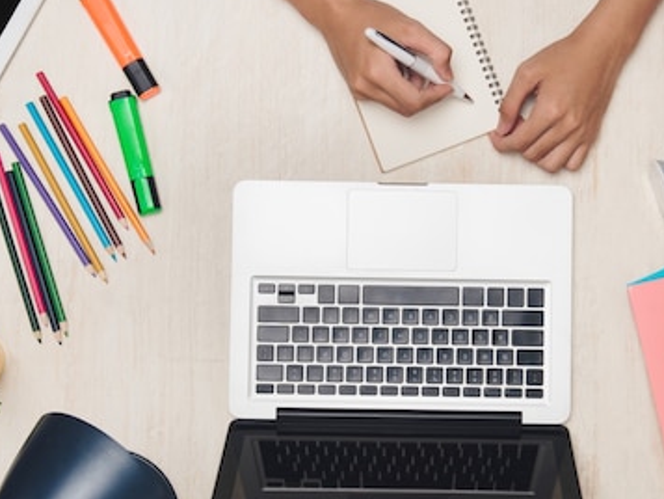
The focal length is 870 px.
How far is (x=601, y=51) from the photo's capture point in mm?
823

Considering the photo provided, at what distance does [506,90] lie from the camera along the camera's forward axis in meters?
0.85

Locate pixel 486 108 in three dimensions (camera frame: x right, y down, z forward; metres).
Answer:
(0.15, -0.14, 0.85)

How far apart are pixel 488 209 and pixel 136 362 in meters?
0.37

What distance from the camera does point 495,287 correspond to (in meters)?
0.81

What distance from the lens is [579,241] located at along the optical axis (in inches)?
32.6

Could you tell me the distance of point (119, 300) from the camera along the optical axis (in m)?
0.86

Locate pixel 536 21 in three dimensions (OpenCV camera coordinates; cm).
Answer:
(21, -23, 86)

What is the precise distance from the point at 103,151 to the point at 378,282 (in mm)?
307

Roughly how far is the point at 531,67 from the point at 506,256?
185 mm

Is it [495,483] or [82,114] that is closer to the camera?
[495,483]

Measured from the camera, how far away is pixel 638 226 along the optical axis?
83 centimetres

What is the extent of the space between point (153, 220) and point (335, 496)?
0.32 meters

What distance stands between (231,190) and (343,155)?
0.38 ft

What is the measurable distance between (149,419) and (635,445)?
465 millimetres

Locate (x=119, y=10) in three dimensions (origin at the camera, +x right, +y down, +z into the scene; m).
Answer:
(-0.21, -0.24, 0.90)

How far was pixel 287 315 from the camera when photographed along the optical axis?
82 centimetres

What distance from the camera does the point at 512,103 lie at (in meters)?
0.82

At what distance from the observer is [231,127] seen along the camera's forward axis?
34.4 inches
